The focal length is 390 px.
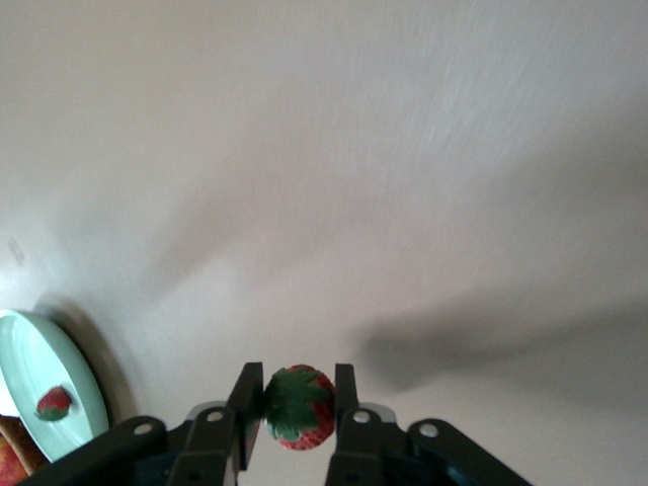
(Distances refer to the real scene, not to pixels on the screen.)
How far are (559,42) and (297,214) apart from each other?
127 millimetres

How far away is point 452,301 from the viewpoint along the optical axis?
0.17m

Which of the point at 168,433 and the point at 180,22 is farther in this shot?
the point at 180,22

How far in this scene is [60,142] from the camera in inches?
12.11

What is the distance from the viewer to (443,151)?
15.2 centimetres

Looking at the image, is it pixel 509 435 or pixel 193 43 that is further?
pixel 193 43

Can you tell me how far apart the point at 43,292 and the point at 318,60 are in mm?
398

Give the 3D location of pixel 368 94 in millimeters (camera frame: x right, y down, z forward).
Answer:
(17, -63, 163)

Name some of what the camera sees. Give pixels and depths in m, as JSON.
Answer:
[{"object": "strawberry", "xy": [299, 407], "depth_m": 0.140}]

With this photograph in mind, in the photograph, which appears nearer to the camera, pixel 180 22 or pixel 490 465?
pixel 490 465

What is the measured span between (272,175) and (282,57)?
0.06 meters

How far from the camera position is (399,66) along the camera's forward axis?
153 millimetres

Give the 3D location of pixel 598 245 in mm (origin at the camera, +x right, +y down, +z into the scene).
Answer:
(93, 0, 132)

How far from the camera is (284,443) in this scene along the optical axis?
0.14 m

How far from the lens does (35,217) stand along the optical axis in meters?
0.37

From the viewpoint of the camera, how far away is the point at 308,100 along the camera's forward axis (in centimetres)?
17.9

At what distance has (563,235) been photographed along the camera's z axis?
138 millimetres

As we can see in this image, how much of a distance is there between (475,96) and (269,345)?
17.3 centimetres
